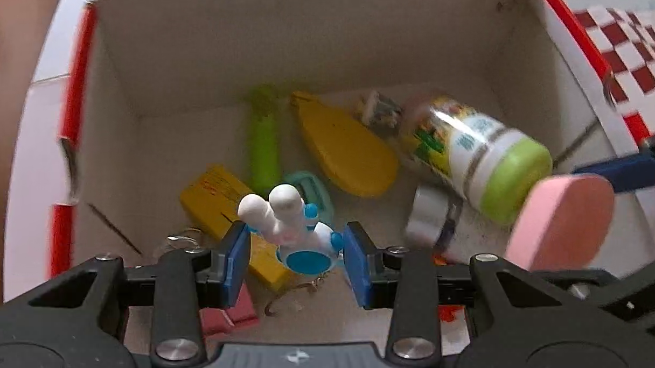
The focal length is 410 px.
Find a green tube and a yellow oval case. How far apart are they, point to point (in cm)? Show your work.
Green tube: at (263, 142), depth ≈ 24.0 cm
Yellow oval case: at (344, 147), depth ≈ 23.7 cm
Gap across the image ≈ 4.8 cm
Depth gap = 24.0 − 23.7 = 0.3 cm
Straight-line distance = √(gap across the image² + depth gap²) = √(4.8² + 0.3²) = 4.8 cm
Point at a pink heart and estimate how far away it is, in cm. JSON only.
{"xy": [565, 223], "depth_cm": 13.7}
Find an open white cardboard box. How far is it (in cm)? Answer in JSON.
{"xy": [312, 13], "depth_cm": 22.5}
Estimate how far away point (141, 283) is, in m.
0.092
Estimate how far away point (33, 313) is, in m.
0.061
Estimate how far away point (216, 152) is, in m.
0.256
